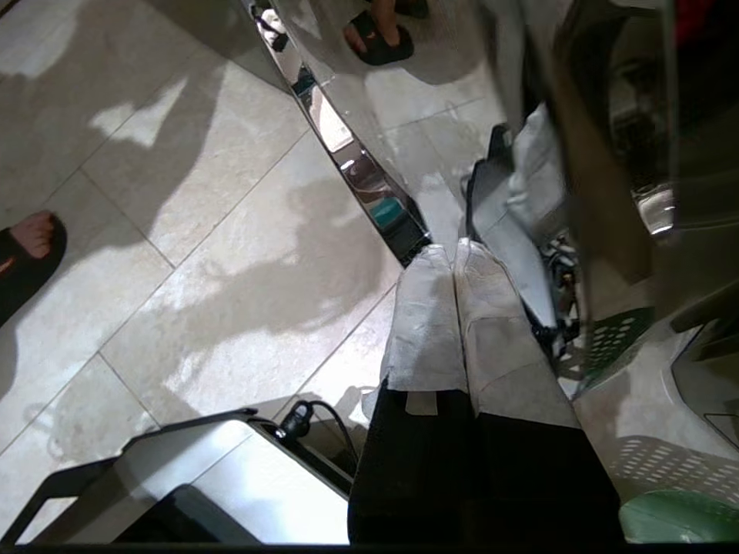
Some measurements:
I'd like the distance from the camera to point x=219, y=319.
1024 mm

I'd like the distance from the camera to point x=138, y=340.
1056 mm

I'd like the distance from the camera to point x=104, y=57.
1348 mm

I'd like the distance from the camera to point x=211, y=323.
1026 mm

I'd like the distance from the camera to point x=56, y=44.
1414 mm

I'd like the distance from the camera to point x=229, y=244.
1065 mm

